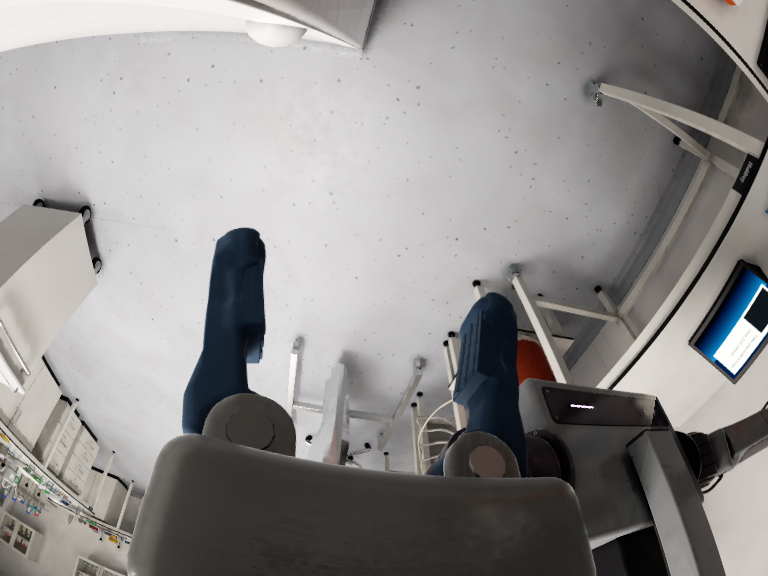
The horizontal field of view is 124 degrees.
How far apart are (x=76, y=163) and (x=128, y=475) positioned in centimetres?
473.4

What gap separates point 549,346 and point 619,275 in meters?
0.934

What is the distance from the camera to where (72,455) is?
8.105 feet

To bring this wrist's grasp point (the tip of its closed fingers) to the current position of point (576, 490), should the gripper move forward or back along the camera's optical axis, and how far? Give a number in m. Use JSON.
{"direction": "forward", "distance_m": 0.151}

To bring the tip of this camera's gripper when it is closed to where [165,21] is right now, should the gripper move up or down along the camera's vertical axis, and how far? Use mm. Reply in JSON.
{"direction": "up", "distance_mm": 348}

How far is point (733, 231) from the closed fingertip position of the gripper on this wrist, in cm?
91.1

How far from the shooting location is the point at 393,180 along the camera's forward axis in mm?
1424

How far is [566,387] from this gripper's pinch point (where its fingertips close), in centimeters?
38.0

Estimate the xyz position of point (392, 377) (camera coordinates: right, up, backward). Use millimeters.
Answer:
(53, -560, -2180)

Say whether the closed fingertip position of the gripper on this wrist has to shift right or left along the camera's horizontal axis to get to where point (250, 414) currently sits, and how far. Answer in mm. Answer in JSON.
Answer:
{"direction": "left", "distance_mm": 21}

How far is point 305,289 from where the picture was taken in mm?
1756

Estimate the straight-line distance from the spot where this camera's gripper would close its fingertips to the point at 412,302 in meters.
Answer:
1.701

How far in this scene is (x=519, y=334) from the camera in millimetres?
1456

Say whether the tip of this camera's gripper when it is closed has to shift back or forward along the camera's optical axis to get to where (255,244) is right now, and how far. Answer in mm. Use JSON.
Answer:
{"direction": "back", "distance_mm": 22}

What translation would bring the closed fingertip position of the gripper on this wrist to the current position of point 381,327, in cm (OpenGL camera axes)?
(-0.9, -21.5, -179.5)

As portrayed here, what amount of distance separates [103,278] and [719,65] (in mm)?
3601

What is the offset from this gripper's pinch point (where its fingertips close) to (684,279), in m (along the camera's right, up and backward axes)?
(0.755, 0.020, -0.544)

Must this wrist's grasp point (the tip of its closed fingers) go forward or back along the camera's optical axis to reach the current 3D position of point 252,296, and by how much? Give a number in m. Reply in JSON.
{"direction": "back", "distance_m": 0.034}

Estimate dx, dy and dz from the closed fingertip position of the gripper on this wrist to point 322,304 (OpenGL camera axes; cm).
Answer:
(-31.2, -8.6, -169.3)

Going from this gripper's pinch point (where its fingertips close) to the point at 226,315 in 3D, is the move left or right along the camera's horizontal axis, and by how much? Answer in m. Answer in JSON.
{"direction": "left", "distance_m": 0.034}
